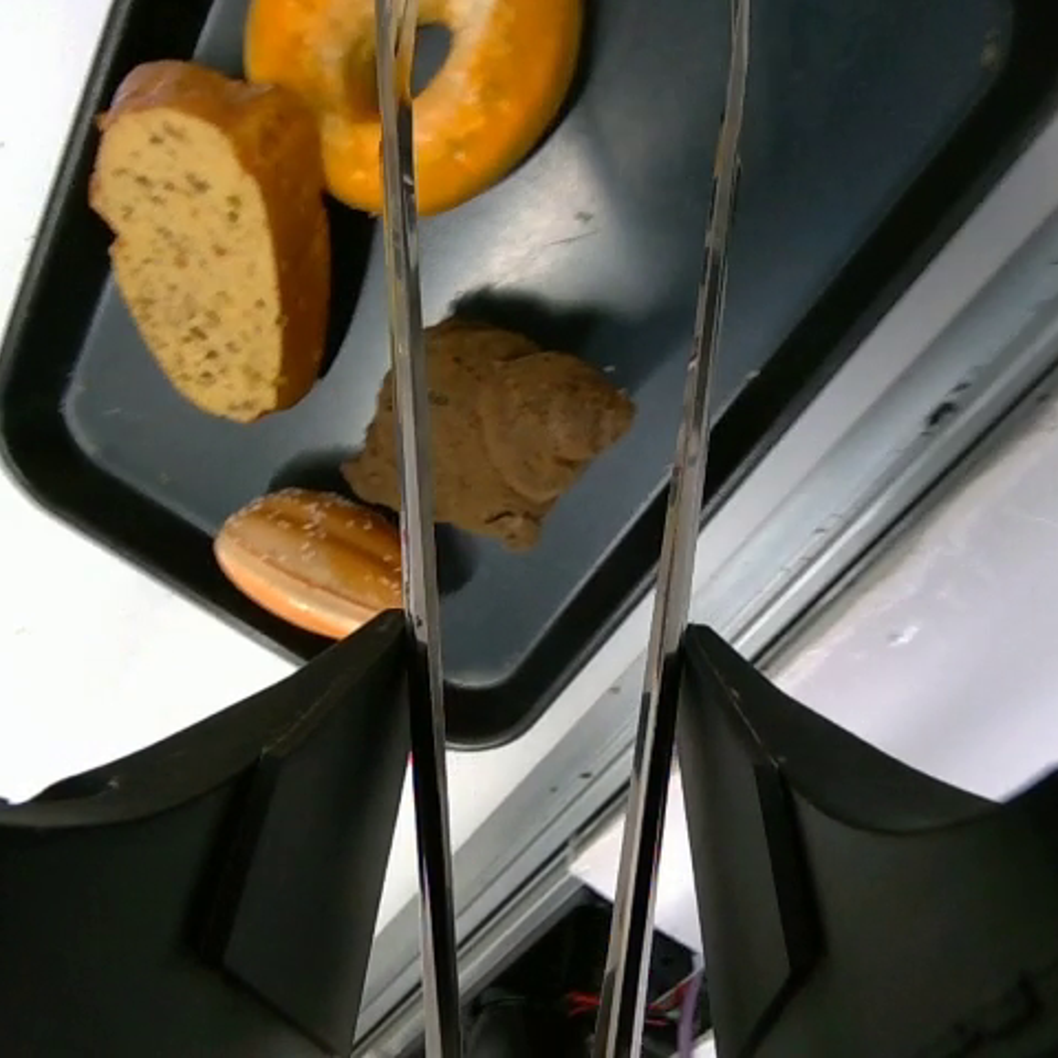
The camera is separated from the bread slice at x=208, y=175 by 238 mm.
Judging from the image, the bread slice at x=208, y=175 is about 110 mm long.
The estimated depth of the dark tray at x=889, y=111 from the camera is 255 mm.
